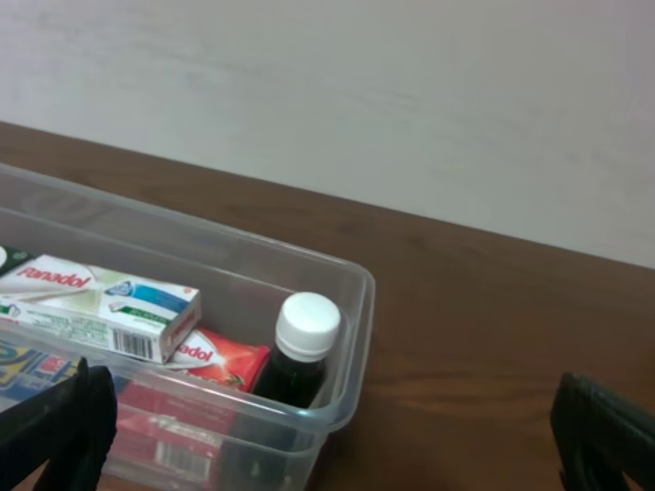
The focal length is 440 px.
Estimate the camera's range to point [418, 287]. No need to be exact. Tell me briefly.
Approximately 0.47 m.
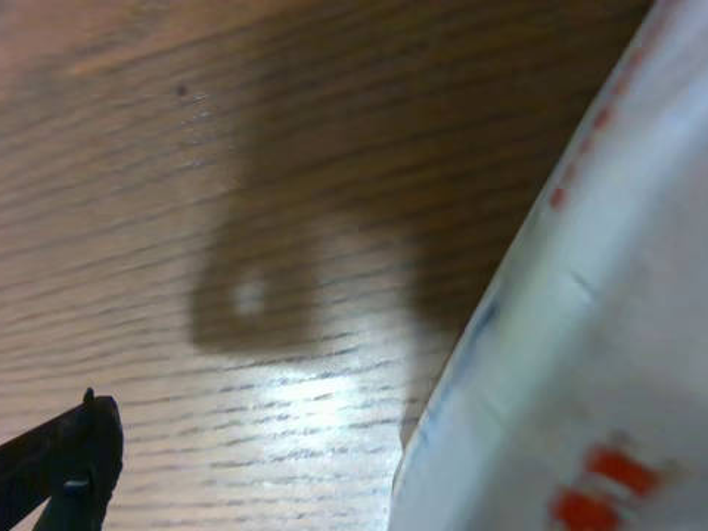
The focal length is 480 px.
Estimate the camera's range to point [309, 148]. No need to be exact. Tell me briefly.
Approximately 0.09 m.
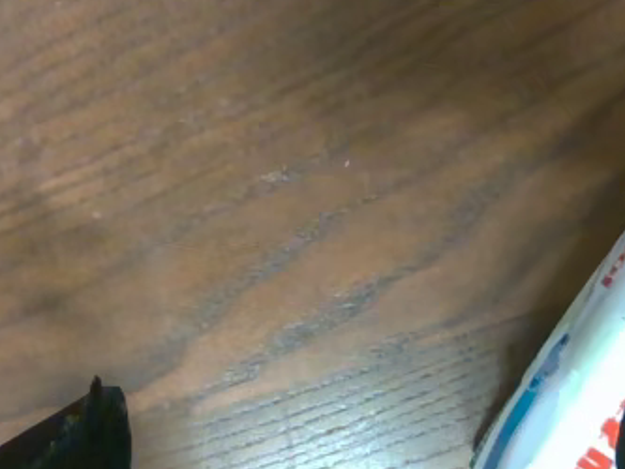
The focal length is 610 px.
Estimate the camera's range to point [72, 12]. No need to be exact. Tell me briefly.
Approximately 0.21 m.
